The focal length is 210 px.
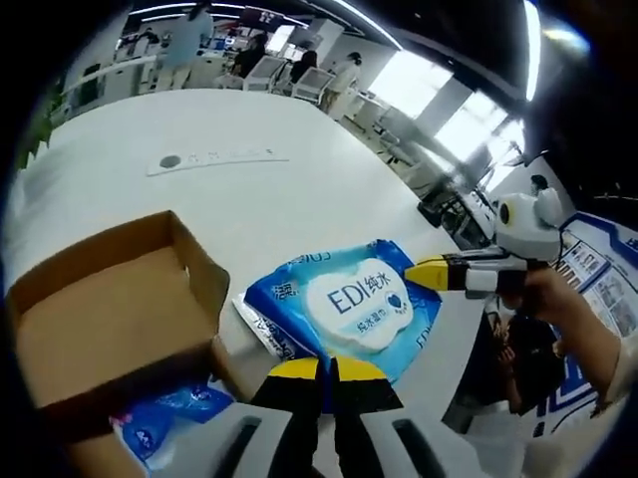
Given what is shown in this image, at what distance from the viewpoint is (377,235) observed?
402 mm

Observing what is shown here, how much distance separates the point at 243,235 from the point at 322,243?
0.386 ft

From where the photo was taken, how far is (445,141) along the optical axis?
3.18 m

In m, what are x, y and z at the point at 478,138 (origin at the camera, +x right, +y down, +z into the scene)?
(2.826, -2.303, 2.726)

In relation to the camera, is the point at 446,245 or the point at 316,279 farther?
the point at 446,245

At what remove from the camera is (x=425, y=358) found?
11.23 inches

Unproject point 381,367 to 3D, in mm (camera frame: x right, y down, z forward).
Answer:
(35, 72, 124)

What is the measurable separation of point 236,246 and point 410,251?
34.6 cm

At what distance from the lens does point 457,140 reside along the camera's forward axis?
3029 mm

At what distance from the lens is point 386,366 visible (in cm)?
12.6

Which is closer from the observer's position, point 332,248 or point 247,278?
point 247,278

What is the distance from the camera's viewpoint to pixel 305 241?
303 millimetres

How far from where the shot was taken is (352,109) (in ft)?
11.18

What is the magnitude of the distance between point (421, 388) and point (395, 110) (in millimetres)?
4508

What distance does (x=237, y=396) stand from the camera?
10.7 centimetres

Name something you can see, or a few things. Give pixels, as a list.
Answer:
- open cardboard shoe box [105, 314]

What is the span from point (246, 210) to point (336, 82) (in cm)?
316.6

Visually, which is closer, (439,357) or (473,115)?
(439,357)
